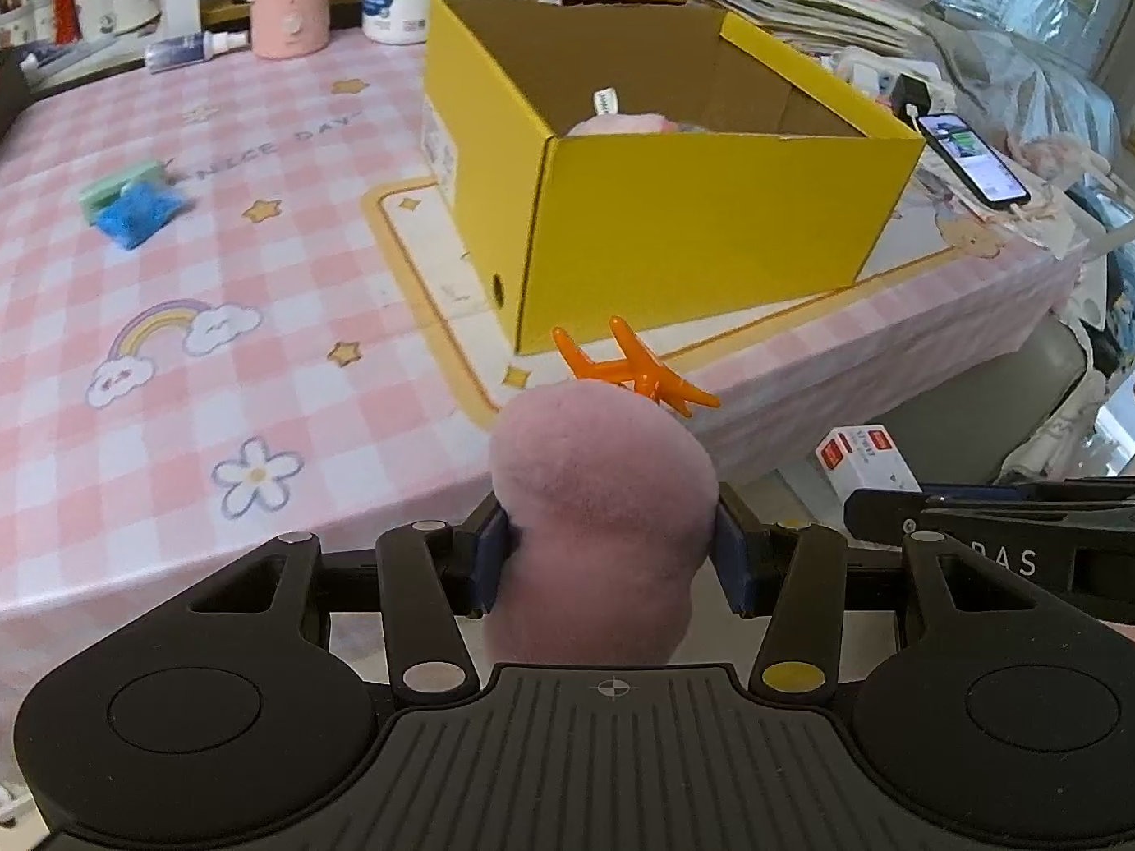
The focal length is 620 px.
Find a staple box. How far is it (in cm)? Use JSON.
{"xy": [864, 460], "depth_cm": 21.7}
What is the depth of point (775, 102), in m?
0.421
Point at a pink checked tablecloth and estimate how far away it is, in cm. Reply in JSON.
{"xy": [163, 309], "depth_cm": 26.8}
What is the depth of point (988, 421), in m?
0.896
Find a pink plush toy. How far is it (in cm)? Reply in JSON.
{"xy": [602, 522], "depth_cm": 11.7}
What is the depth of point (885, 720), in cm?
5.0
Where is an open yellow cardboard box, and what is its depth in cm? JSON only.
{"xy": [664, 210], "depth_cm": 26.8}
